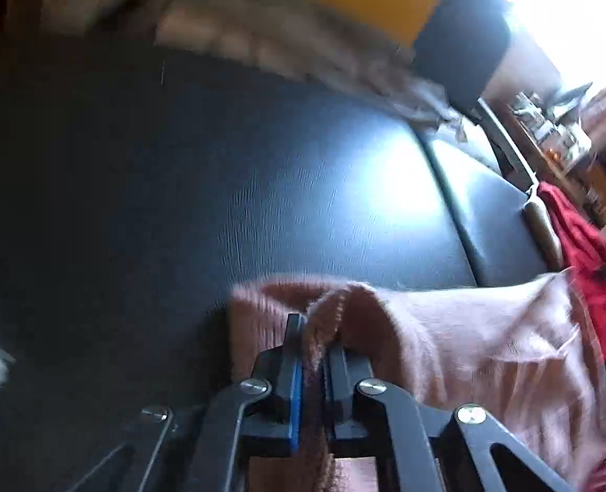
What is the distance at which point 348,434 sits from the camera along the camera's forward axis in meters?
0.069

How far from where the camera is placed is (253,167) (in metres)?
0.245

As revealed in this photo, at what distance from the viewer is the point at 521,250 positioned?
1.343ft

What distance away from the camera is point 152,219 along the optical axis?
18.3 cm

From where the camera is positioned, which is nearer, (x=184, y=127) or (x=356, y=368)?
(x=356, y=368)

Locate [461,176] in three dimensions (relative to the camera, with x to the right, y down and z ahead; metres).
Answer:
(0.232, -0.101, 0.427)

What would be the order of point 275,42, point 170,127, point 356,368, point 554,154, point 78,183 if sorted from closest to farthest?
1. point 356,368
2. point 78,183
3. point 170,127
4. point 275,42
5. point 554,154

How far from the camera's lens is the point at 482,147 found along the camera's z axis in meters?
0.842

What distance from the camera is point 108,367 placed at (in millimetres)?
130

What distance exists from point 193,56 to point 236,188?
0.647 ft

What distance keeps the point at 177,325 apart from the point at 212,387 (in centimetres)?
3.7

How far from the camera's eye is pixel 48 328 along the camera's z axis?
123 millimetres

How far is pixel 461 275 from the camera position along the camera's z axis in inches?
11.62

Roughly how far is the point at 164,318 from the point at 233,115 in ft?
0.626

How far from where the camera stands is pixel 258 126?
0.275 metres

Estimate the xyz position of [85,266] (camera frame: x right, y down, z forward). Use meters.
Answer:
(-0.120, 0.012, 0.149)

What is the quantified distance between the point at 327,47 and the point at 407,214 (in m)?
0.498

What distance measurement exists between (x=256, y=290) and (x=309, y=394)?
8.5cm

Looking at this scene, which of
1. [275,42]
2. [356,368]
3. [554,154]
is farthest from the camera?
[554,154]

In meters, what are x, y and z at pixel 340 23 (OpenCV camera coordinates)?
(0.091, -0.549, 0.661)

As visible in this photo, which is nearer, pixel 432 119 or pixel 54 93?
pixel 54 93

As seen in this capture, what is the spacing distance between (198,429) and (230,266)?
13.1 centimetres
